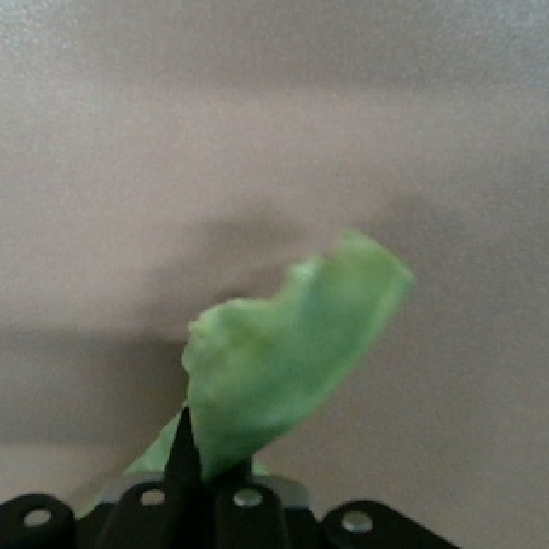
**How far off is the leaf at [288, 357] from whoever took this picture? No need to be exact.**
around 14 centimetres

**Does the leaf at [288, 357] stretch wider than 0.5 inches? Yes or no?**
yes

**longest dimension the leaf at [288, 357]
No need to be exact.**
around 6 centimetres

